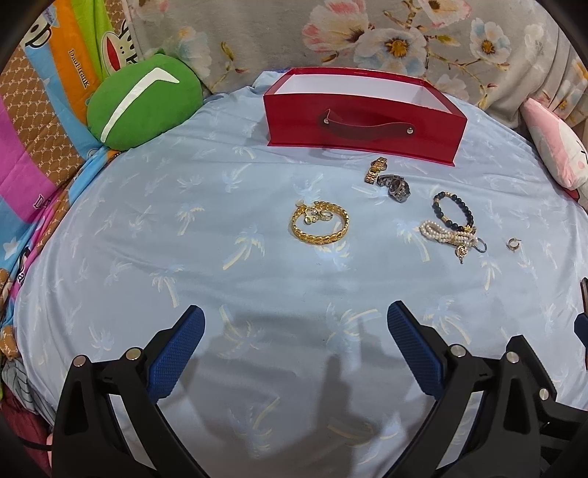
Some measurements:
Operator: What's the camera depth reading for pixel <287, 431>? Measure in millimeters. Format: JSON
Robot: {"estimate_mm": 115}
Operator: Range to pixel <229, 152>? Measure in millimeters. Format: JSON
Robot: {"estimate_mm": 354}
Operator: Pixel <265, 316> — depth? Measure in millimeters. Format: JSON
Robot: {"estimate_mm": 176}
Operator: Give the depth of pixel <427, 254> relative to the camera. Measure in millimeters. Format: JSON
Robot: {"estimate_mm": 198}
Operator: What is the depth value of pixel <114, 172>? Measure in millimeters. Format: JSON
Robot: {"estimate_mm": 388}
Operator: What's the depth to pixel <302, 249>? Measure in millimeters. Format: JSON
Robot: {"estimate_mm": 216}
